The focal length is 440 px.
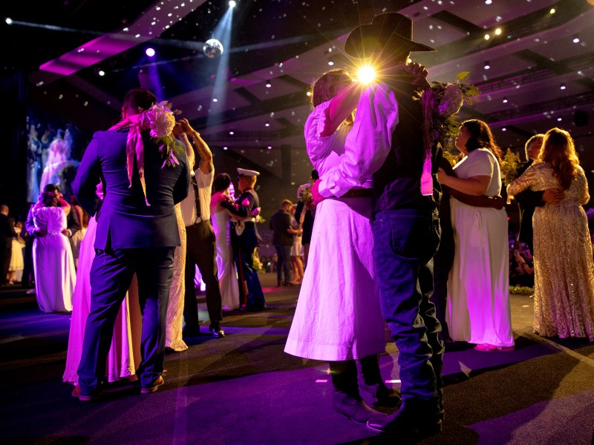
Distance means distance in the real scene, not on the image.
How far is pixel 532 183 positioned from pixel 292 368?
2.70 metres

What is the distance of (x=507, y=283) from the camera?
350 cm

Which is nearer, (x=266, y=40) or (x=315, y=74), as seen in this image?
(x=266, y=40)

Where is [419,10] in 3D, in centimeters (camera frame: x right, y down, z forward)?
(347, -599, 1248)

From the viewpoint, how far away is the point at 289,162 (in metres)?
24.7

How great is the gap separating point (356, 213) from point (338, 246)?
7.1 inches

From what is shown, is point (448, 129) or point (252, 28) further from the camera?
point (252, 28)

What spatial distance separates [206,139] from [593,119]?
58.9 feet

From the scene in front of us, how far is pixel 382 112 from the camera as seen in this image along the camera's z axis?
1836 mm

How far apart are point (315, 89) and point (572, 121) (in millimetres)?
20902

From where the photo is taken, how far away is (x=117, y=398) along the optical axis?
258 centimetres

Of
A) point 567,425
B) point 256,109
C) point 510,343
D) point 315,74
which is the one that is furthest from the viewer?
point 256,109

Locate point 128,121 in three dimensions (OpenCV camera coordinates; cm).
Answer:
(-102, -61, 267)

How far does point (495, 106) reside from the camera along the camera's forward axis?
19.7 metres

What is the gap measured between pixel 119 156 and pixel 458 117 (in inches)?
74.9

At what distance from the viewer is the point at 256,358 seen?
134 inches

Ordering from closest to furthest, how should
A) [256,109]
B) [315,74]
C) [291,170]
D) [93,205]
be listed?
[93,205] < [315,74] < [256,109] < [291,170]

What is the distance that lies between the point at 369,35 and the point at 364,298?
122cm

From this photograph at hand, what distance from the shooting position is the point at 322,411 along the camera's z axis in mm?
2229

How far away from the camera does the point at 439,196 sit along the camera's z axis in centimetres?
208

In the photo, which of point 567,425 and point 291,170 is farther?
point 291,170

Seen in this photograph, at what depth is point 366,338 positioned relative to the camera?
2021 mm

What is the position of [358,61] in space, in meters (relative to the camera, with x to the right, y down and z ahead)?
(0.30, -0.78, 2.13)
